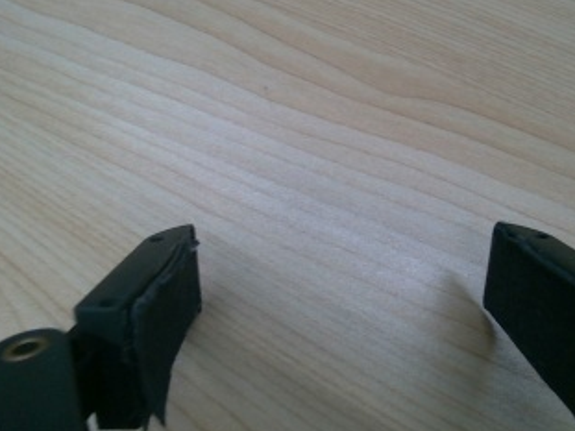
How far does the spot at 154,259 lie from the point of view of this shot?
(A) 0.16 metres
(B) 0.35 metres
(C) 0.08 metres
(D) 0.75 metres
(C)

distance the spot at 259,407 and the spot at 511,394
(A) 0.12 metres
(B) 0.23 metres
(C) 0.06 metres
(C)

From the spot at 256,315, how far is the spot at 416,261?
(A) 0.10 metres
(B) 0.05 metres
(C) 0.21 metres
(B)

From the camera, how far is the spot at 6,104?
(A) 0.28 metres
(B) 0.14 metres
(B)

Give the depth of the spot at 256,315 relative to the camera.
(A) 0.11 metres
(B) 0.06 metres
(A)

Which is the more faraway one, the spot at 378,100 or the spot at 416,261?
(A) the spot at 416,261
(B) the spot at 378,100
(B)

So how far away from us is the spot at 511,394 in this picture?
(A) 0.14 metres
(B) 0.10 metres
(B)

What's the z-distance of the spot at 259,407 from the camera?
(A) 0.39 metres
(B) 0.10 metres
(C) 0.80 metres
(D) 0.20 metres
(B)

